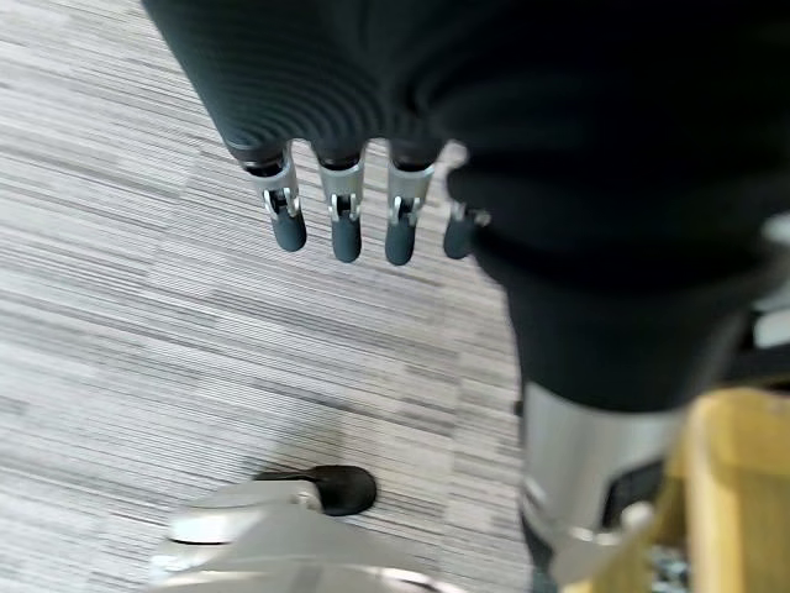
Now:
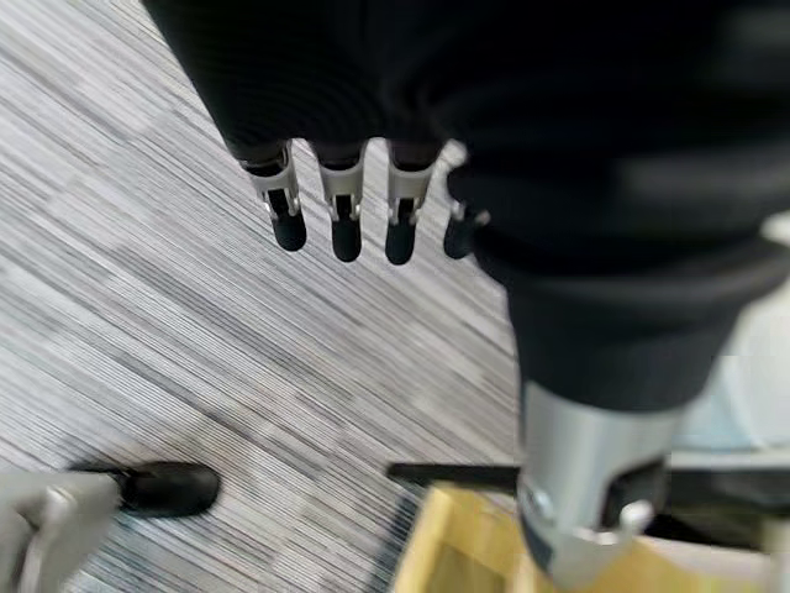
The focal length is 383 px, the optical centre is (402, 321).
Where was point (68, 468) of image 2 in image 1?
[256, 482]
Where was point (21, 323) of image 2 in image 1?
[169, 382]
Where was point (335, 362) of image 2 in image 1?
[429, 328]
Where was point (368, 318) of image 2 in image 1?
[444, 276]
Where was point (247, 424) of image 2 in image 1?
[375, 406]
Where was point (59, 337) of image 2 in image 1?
[204, 383]
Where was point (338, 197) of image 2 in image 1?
on the gripper
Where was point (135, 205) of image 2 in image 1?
[210, 252]
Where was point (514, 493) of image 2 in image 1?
hidden
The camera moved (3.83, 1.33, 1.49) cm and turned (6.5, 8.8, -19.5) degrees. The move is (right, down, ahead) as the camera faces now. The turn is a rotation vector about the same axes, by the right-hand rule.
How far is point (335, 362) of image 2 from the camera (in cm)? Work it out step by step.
In image 1: (429, 328)
Lens distortion: small
With the camera's turn undone = (429, 328) rotated by (-6.5, -8.8, 19.5) degrees = (360, 370)
Shift in x = 360 - 335 = 25 px
Pixels from centre = 360 - 402 = -42 px
Depth = (focal length · move right - pixels from centre · move ahead) / shift = (383 · 3.83 - (-42) · 1.49) / 25 = (1466.89 - (-62.58)) / 25 = 1529.47 / 25 = 61.2 cm
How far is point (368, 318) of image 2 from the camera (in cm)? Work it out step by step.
In image 1: (444, 276)
Lens distortion: small
With the camera's turn undone = (444, 276) rotated by (-6.5, -8.8, 19.5) degrees = (391, 326)
Shift in x = 391 - 368 = 23 px
Pixels from centre = 391 - 402 = -11 px
Depth = (focal length · move right - pixels from centre · move ahead) / shift = (383 · 3.83 - (-11) · 1.49) / 23 = (1466.89 - (-16.39)) / 23 = 1483.28 / 23 = 64.5 cm
